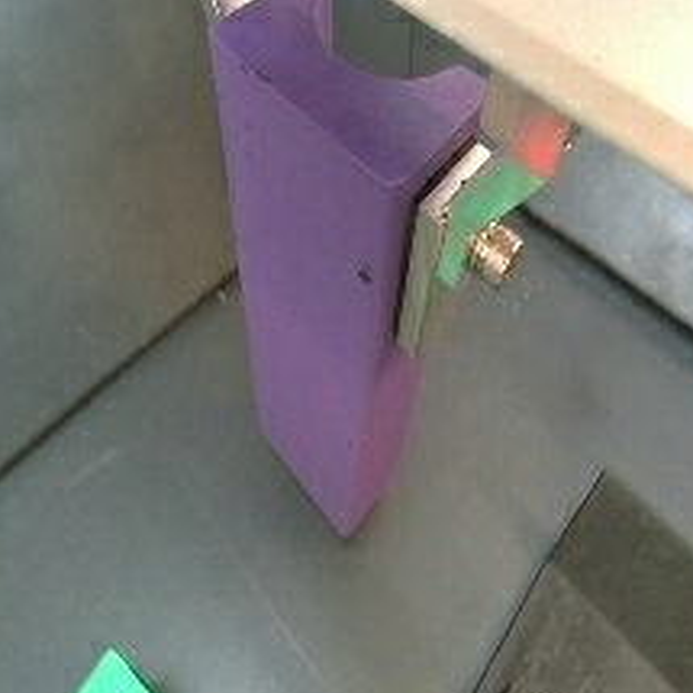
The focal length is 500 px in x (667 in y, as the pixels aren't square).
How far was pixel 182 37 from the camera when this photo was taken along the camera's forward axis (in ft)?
0.913

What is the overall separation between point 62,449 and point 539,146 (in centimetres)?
25.2

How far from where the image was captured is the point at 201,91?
0.287 meters

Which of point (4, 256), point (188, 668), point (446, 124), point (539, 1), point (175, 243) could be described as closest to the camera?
point (539, 1)

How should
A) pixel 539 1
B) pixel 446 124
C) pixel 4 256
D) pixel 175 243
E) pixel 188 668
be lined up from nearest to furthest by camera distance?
pixel 539 1, pixel 446 124, pixel 188 668, pixel 4 256, pixel 175 243

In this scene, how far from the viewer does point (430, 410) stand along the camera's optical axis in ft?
0.907

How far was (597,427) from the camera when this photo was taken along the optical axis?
278mm

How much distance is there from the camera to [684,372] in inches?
11.70

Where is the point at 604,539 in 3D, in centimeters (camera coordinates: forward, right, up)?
(22.6, 11.1, -6.3)

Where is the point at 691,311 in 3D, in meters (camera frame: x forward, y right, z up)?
(0.299, 0.197, 0.015)

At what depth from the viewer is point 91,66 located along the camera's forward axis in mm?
252

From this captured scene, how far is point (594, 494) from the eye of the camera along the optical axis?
22.7 cm

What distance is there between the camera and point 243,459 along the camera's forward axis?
0.844ft

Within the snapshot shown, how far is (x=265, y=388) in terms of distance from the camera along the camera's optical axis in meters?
0.207

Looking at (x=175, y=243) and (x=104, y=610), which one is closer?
(x=104, y=610)

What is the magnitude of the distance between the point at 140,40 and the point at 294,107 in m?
0.207

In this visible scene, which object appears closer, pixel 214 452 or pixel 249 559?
pixel 249 559

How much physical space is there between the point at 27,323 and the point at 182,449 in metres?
0.091

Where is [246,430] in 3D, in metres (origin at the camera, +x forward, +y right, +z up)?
(0.265, -0.053, -0.033)

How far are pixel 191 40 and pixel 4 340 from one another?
0.524 feet

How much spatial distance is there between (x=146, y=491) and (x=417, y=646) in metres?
0.139

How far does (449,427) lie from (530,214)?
0.453 ft

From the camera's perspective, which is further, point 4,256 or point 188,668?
point 4,256
